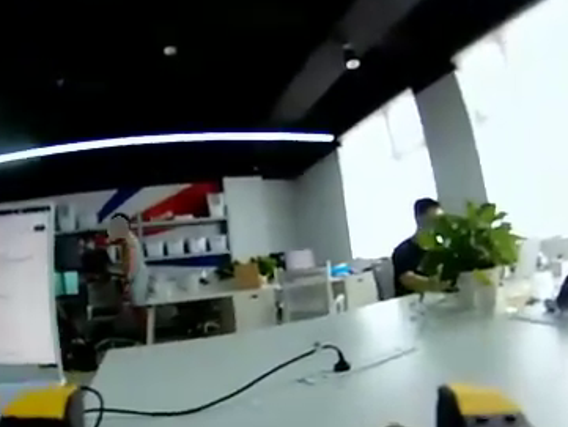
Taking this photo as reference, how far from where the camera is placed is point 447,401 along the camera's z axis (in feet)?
0.27

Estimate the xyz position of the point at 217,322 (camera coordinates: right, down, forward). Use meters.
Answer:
(-0.685, 1.126, 3.255)

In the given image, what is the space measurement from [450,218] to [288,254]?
2551 millimetres

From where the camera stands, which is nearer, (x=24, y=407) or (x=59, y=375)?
(x=24, y=407)

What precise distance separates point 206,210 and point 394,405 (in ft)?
15.78

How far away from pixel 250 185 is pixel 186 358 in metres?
4.59

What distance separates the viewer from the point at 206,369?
28.40 inches

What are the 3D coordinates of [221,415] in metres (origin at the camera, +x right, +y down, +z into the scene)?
(-0.101, 0.332, 0.465)

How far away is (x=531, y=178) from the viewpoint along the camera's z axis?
6.609ft

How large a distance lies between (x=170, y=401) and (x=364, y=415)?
1.180 feet

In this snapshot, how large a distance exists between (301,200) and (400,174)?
232.6 cm

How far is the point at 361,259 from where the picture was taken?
412.8 centimetres

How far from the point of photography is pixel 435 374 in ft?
1.70

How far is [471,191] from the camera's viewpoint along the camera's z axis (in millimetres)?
2547

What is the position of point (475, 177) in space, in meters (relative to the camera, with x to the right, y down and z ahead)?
(1.653, -0.345, 2.487)

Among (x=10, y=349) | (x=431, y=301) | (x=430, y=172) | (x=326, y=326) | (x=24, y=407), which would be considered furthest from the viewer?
(x=430, y=172)

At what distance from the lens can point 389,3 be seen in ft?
6.55

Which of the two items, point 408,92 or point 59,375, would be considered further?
point 408,92

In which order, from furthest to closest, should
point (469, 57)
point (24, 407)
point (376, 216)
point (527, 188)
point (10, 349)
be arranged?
point (376, 216) > point (469, 57) > point (527, 188) > point (10, 349) > point (24, 407)

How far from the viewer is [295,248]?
5341mm

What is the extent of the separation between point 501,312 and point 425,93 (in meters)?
2.65

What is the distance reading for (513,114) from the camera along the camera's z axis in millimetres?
2087
